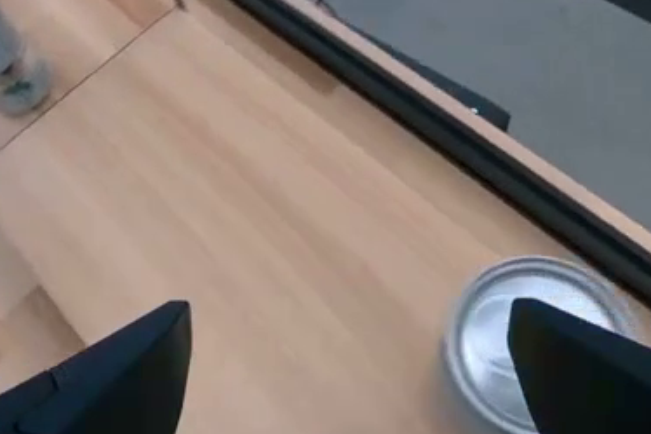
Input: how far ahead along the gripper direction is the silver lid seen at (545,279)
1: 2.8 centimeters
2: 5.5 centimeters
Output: 2
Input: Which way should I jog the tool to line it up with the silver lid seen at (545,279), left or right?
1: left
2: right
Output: 2
